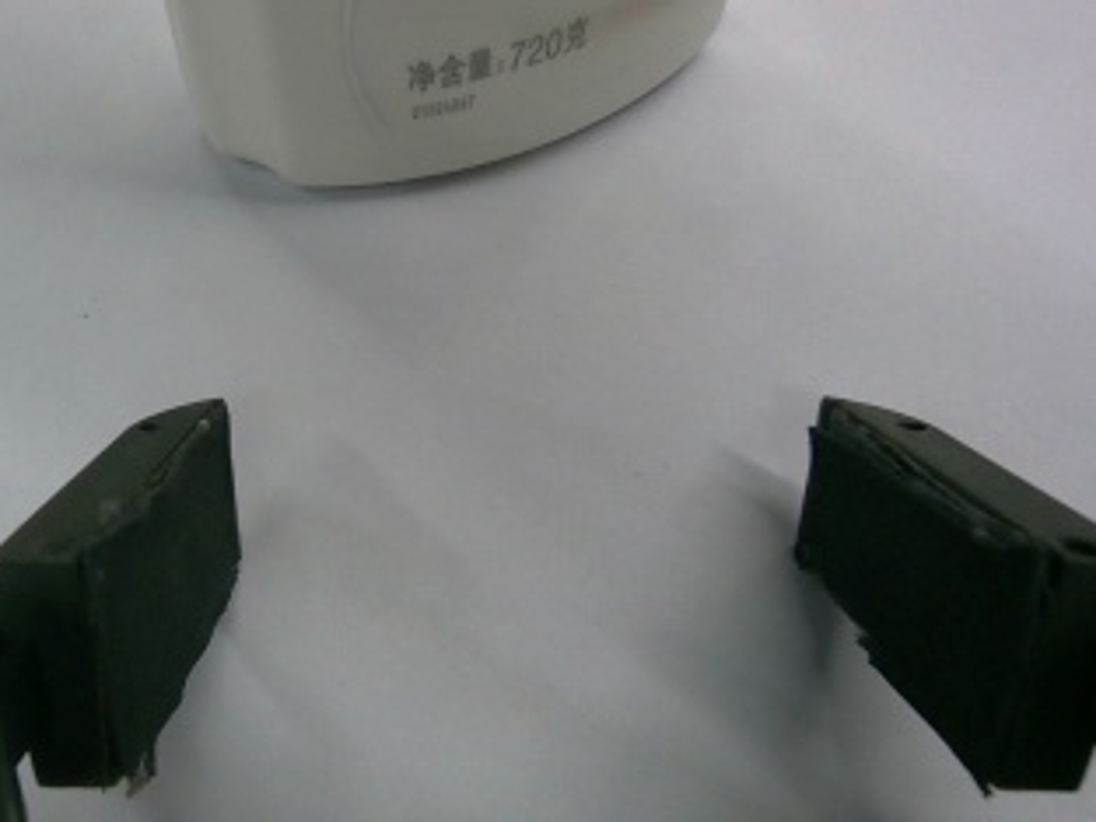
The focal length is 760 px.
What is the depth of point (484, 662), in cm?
9.8
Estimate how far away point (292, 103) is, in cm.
11.4
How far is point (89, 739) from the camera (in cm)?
6.1
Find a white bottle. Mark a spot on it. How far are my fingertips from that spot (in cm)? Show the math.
Where the fingertips would meet: pixel (514, 445), depth ≈ 11.2 cm
White bottle: pixel (369, 82), depth ≈ 11.2 cm
Ahead = object depth − fingertip depth = 11.2 − 11.2 = 0.0 cm
Right of the fingertips ≈ -2.1 cm
Down from the fingertips ≈ -5.4 cm
Total distance = √(ahead² + right² + down²) = √(0.0² + (-2.1)² + (-5.4)²) = 5.8 cm
